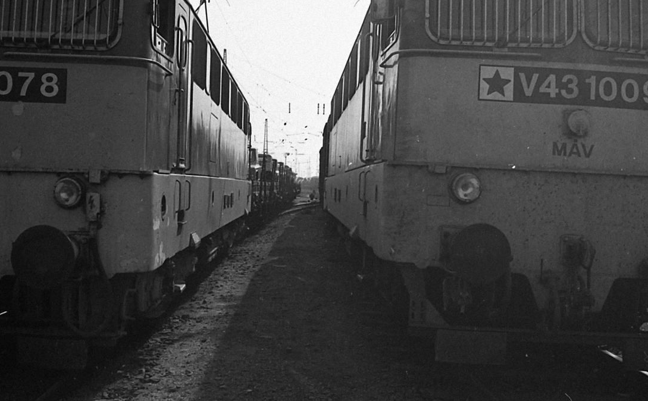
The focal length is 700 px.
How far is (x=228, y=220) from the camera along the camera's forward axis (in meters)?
11.4

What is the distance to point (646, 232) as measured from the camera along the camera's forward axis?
5085 mm

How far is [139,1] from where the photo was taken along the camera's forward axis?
510 cm

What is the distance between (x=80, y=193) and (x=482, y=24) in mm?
3164

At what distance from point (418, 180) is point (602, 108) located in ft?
4.73

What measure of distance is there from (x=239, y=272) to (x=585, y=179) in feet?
25.1

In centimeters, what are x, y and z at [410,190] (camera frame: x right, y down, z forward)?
(62, -8, 503)

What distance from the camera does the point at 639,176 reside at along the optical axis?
5.11 m

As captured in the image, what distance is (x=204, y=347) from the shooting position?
6523 millimetres

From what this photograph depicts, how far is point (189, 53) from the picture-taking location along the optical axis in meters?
6.82

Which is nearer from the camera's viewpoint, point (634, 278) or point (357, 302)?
point (634, 278)

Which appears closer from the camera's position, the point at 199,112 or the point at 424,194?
the point at 424,194

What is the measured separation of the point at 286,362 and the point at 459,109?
8.63ft

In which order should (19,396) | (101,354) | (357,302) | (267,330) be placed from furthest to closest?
(357,302) → (267,330) → (101,354) → (19,396)

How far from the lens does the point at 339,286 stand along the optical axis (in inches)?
412

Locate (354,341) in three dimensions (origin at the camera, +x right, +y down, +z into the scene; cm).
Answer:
(30, 138, 695)

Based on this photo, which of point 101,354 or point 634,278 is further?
point 101,354

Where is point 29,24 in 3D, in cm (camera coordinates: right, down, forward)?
(-215, -129, 495)

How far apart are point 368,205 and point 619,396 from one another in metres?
2.58

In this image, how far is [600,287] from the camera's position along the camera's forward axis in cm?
506

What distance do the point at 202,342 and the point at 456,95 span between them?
341 cm

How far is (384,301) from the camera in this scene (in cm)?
849

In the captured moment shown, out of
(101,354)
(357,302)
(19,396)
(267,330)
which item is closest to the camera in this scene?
(19,396)
